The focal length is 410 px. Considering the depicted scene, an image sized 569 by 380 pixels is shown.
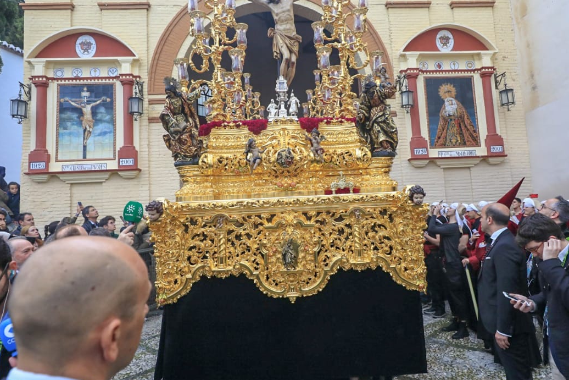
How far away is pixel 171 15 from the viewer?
10596 millimetres

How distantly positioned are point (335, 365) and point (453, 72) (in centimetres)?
947

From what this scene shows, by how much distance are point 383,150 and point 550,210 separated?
174 centimetres

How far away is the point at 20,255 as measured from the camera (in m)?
2.93

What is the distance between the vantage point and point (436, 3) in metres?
11.1

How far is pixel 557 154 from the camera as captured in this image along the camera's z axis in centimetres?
986

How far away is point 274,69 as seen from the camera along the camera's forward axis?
14.2 m

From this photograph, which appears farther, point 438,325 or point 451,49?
point 451,49

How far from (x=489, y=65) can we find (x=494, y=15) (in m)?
1.55

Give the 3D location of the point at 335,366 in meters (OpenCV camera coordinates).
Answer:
(0.46, 1.56, 3.63)

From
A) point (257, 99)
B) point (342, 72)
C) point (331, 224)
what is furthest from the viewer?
point (257, 99)

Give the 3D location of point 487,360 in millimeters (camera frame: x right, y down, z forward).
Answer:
(2223, 1858, 4420)

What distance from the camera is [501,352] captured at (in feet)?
9.81

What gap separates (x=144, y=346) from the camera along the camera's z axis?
5.41m

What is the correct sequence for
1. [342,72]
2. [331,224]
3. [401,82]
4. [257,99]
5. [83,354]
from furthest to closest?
[401,82] > [257,99] > [342,72] > [331,224] > [83,354]

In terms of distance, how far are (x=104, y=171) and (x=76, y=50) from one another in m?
3.15

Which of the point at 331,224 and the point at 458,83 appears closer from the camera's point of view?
the point at 331,224

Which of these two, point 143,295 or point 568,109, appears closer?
point 143,295

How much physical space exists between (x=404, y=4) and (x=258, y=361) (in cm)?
1041

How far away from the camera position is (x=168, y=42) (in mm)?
10476

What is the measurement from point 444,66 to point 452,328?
761 cm

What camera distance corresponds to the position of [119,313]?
104cm

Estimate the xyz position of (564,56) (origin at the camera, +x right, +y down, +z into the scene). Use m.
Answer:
(6.74, -3.22, 9.55)
